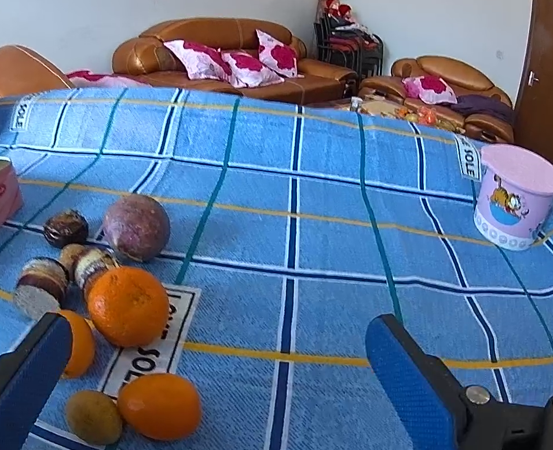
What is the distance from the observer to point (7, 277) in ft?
0.667

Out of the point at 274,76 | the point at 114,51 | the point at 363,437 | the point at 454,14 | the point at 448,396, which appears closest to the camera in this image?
the point at 448,396

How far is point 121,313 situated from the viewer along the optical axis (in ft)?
0.554

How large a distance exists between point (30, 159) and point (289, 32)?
136.73 inches

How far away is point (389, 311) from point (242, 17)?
342.4cm

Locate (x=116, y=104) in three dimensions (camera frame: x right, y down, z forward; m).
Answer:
(-0.200, -0.154, 0.401)

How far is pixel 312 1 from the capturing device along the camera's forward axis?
367.1cm

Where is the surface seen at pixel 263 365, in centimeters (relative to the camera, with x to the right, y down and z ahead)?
(-0.5, 7.9, 19.1)

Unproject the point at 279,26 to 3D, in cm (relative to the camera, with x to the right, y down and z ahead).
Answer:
(9.0, -192.6, 310.9)

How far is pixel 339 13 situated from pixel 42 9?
3.038 m

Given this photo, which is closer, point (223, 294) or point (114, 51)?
point (223, 294)

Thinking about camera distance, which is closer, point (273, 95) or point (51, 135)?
point (51, 135)

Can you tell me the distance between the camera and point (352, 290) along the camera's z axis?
0.828 ft

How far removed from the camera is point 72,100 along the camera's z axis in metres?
0.401

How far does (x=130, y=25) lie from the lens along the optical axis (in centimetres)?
216.6

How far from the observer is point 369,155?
0.403 meters

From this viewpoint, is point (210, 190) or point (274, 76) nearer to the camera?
point (210, 190)

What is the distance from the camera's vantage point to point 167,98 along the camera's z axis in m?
0.414

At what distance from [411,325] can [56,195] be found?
0.335 metres

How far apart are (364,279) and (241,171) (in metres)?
0.189

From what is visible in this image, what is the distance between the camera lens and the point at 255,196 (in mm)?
348

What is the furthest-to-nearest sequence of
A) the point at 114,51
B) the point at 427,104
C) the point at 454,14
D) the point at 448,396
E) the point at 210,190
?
the point at 454,14, the point at 427,104, the point at 114,51, the point at 210,190, the point at 448,396

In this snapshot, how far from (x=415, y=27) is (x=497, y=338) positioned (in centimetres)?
415.6
